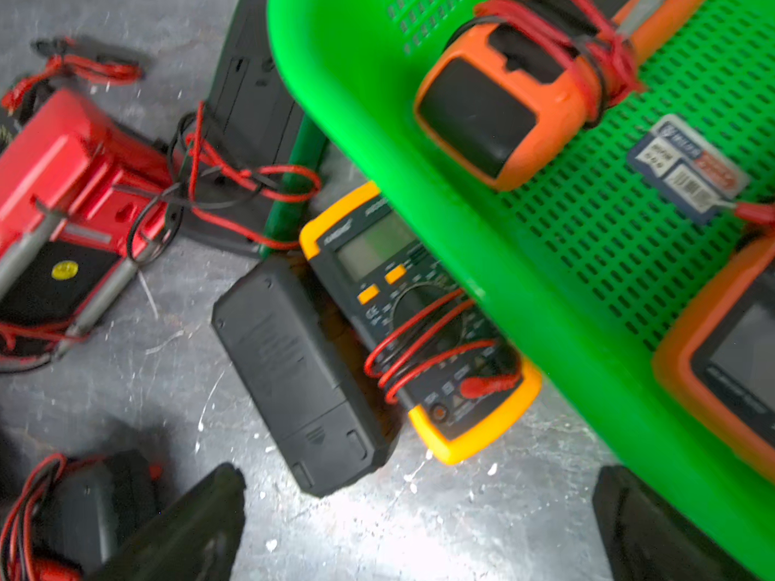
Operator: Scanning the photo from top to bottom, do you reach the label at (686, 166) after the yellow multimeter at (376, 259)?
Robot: No
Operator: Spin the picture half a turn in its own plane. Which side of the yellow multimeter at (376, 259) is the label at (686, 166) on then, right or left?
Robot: Left
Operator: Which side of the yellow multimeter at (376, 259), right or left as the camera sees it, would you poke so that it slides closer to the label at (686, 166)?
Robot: Left
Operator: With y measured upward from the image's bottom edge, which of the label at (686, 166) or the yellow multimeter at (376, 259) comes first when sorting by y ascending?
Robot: The yellow multimeter
